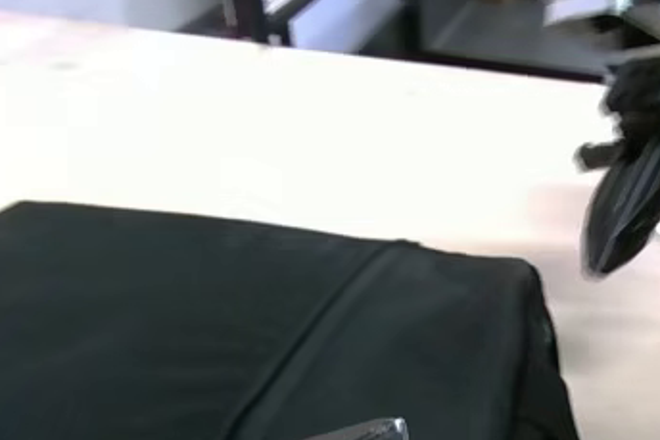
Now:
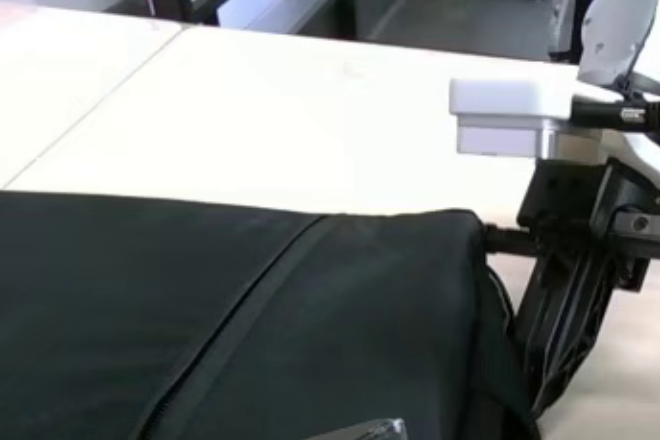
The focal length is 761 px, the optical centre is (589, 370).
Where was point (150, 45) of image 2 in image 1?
[229, 65]
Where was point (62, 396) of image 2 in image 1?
[155, 400]
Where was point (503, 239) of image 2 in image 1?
moved
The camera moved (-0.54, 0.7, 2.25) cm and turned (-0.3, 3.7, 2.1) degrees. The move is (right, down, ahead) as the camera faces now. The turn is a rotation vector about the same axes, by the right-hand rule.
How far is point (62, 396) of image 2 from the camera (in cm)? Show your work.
Match in image 1: (155, 400)
Lens distortion: too large to triangulate
Depth ≈ 24.7 cm
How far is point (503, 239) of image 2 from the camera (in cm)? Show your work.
Match in image 1: it moved, so can't triangulate
Depth ≈ 33.3 cm
